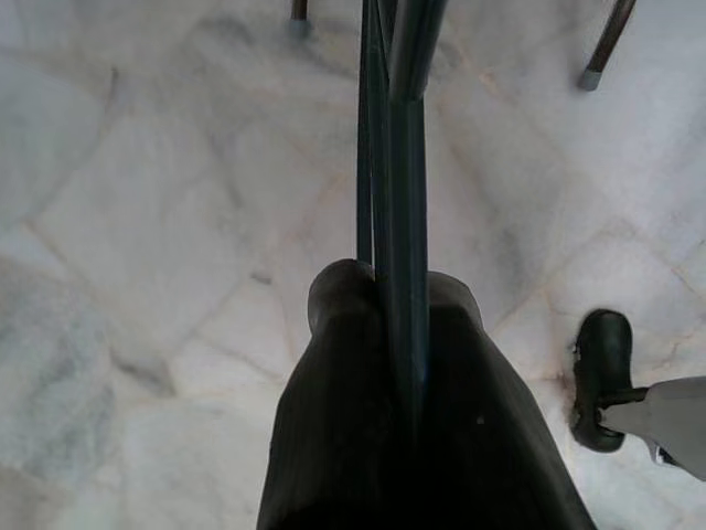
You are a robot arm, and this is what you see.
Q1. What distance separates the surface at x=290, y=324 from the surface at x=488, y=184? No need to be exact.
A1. 36 centimeters.

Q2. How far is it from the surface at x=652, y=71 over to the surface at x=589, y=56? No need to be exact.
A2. 9 centimeters.

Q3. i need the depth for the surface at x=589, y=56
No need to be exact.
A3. 62 centimeters.

